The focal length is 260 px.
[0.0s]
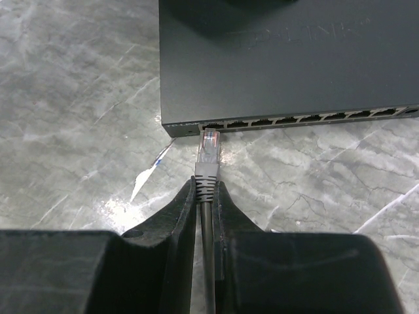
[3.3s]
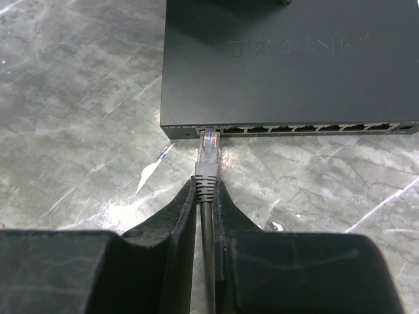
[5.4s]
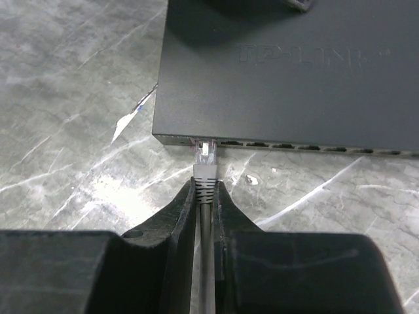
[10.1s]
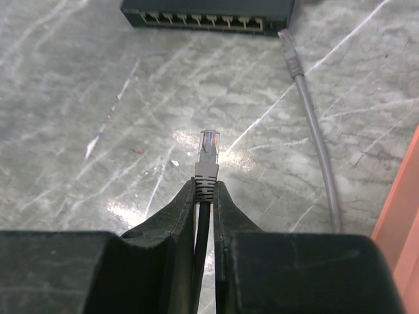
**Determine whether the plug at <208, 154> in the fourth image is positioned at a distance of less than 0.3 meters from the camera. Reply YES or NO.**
YES

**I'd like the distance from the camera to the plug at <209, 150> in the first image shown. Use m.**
approx. 0.151 meters

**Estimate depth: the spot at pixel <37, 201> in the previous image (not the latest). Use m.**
approx. 0.159 meters

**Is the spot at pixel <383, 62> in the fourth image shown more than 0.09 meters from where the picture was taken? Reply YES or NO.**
YES

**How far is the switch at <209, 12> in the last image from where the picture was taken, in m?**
approx. 0.221 meters

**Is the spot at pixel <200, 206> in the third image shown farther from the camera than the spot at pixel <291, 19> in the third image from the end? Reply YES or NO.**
NO

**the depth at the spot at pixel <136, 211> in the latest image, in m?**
approx. 0.216 meters

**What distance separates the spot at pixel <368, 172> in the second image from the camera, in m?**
approx. 0.160 meters

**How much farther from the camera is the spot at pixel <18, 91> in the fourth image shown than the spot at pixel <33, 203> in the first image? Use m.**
0.123 meters

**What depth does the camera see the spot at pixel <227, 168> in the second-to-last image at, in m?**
approx. 0.157 meters

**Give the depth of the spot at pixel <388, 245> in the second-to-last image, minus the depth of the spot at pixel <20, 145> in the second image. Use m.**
-0.034 meters

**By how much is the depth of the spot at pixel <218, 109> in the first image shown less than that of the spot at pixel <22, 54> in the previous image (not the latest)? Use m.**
0.030 meters

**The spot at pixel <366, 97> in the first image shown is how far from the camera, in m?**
approx. 0.144 meters

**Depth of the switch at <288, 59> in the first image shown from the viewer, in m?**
approx. 0.151 meters

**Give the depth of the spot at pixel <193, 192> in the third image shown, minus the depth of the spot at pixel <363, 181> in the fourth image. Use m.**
-0.060 meters

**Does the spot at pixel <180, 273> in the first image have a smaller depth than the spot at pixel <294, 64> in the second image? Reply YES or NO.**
YES

